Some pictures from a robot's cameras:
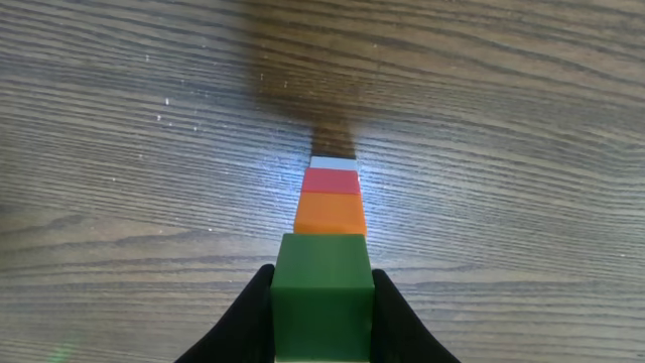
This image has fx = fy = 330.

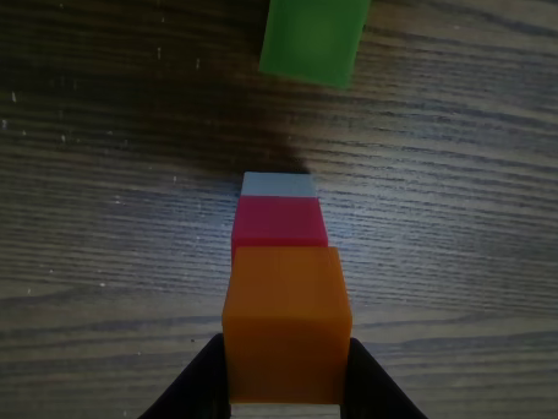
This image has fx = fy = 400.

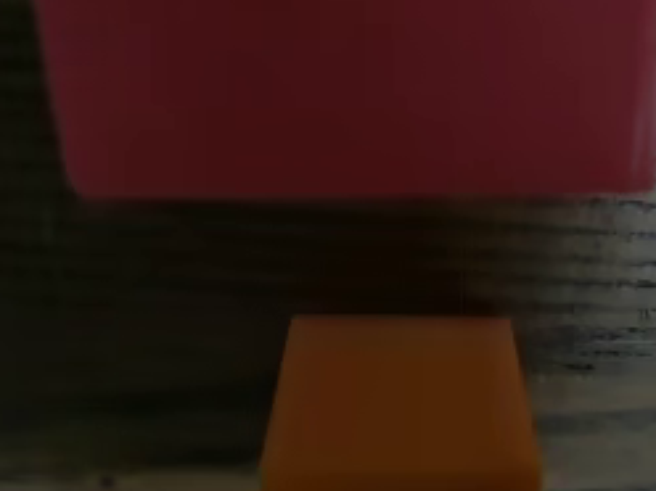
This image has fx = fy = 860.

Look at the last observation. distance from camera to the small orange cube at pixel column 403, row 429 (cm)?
About 8.2 cm.
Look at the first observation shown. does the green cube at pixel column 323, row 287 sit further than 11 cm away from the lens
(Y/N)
N.
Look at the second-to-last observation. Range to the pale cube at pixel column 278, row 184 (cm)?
About 13.7 cm.
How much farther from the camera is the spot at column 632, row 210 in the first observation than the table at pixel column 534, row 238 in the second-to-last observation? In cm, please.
2.9 cm.
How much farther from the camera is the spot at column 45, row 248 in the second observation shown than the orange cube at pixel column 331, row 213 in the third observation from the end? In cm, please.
4.3 cm.
